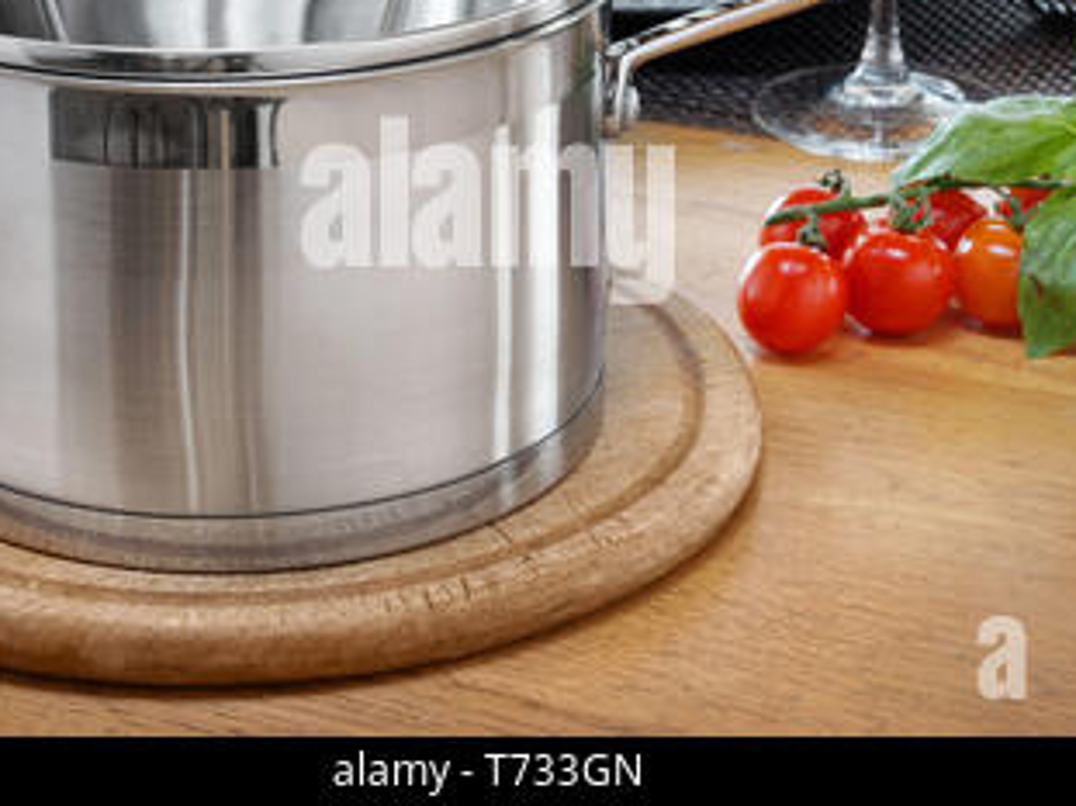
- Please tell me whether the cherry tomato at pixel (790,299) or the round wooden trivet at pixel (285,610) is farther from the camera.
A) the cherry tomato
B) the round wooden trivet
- A
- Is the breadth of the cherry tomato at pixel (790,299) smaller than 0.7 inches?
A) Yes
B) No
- B
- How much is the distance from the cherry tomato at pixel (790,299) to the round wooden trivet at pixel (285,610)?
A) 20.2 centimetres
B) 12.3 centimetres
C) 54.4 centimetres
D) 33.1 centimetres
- A
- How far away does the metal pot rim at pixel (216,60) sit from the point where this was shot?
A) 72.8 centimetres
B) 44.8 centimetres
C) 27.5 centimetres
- A
